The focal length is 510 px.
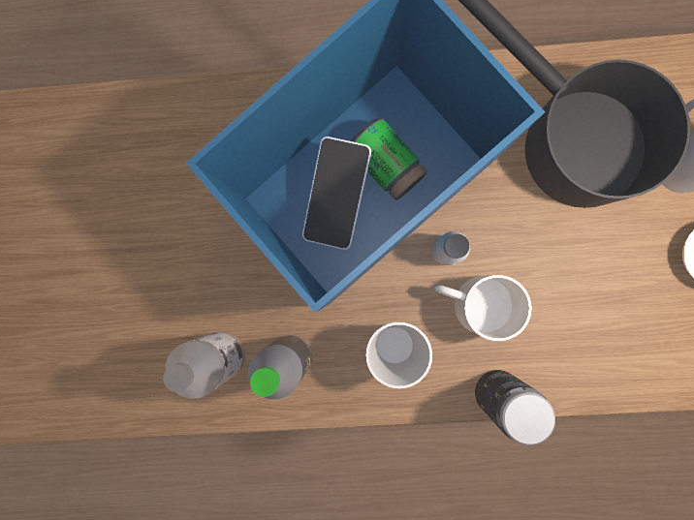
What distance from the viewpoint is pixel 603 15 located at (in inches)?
57.89

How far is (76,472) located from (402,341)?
49.41 inches

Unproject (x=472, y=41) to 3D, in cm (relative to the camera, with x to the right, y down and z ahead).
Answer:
(12.4, -21.7, 51.2)

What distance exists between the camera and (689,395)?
0.702m

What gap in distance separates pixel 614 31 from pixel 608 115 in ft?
3.136

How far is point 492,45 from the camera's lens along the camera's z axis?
1479 mm

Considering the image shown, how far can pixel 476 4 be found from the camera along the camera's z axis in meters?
0.615

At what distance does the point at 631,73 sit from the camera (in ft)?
2.133

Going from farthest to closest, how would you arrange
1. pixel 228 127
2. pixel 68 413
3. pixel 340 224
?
pixel 68 413
pixel 340 224
pixel 228 127

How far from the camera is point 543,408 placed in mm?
569

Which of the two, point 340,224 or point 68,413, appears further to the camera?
point 68,413

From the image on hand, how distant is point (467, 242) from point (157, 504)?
1.302 meters

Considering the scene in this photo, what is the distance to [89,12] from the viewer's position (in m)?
1.530

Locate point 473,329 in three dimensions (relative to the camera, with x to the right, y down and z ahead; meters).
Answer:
(0.158, 0.087, 0.639)

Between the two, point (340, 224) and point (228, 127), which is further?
point (340, 224)

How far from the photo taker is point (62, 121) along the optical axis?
753mm

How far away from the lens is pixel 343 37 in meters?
0.527

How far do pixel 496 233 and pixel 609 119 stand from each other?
0.221 m

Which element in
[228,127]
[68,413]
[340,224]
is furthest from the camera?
[68,413]

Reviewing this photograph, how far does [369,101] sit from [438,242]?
23.3 cm

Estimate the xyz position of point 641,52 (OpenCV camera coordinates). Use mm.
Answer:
(411, -290, 725)

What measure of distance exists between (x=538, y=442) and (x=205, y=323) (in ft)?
1.513

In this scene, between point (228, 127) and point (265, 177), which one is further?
point (265, 177)
